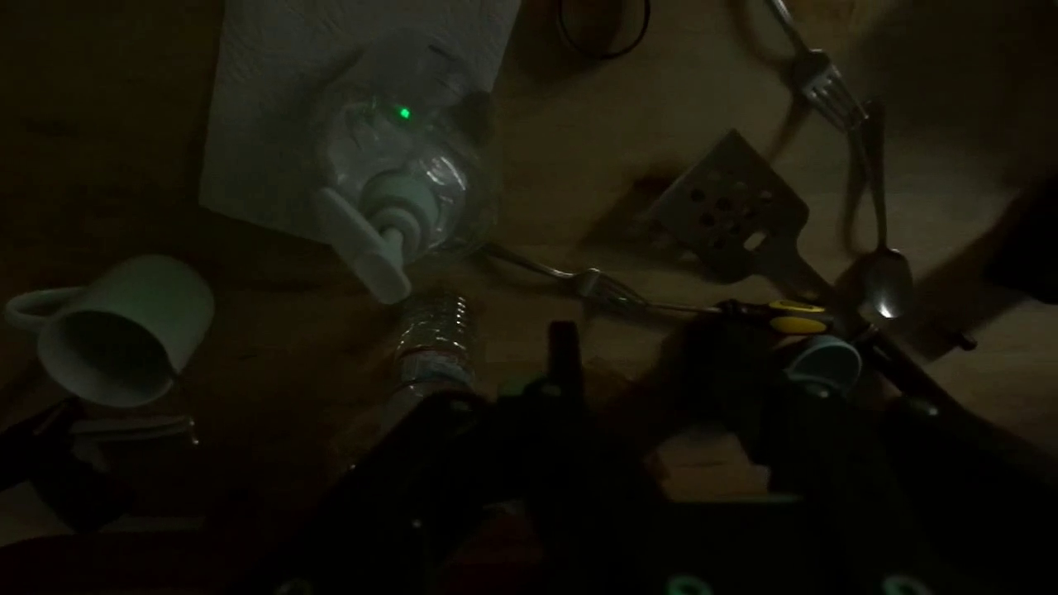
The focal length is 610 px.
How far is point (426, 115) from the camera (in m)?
0.278
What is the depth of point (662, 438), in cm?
61.4
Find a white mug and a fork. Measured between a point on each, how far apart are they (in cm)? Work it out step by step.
White mug: at (170, 289), depth ≈ 42.5 cm
Fork: at (602, 287), depth ≈ 51.6 cm
Offset in the image plane ≈ 31.3 cm
Depth offset = 51.6 - 42.5 = 9.1 cm
Straight-line distance = √(offset in the image plane² + depth offset²) = √(31.3² + 9.1²) = 32.6 cm
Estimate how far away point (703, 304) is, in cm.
53.8
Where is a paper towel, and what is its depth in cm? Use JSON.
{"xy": [264, 125], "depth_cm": 41.7}
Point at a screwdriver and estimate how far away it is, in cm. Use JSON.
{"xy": [796, 316], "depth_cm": 52.6}
